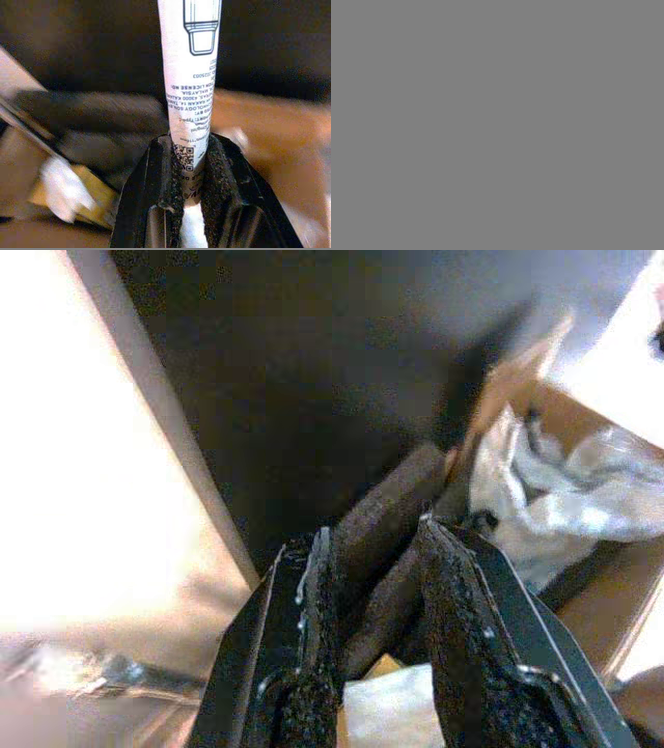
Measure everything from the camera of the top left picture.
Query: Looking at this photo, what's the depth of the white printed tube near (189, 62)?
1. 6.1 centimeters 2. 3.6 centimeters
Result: 1
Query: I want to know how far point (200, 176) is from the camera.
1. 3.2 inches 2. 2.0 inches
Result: 1
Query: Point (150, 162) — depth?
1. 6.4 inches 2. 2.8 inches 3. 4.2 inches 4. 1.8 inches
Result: 2
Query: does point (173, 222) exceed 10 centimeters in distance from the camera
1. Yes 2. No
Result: 2
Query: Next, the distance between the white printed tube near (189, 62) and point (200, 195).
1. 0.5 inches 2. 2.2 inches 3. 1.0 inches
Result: 2
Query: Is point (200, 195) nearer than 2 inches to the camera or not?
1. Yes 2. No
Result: 2
